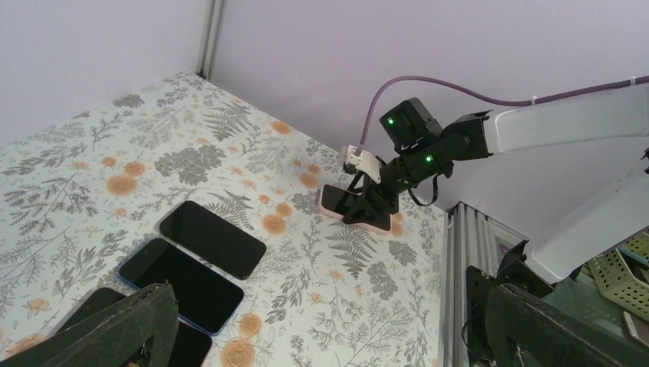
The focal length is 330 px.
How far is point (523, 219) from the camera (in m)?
0.810
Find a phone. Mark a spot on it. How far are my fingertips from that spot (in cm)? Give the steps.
Where the fingertips would meet: pixel (332, 302), depth ≈ 9.5 cm
Phone: pixel (192, 225), depth ≈ 48.4 cm
Ahead = object depth − fingertip depth = 48.4 − 9.5 = 38.9 cm
Right of the fingertips ≈ -19.7 cm
Down from the fingertips ≈ 2.9 cm
Total distance = √(ahead² + right² + down²) = √(38.9² + (-19.7)² + 2.9²) = 43.7 cm
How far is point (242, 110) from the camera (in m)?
0.759
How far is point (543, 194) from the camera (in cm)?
76.0
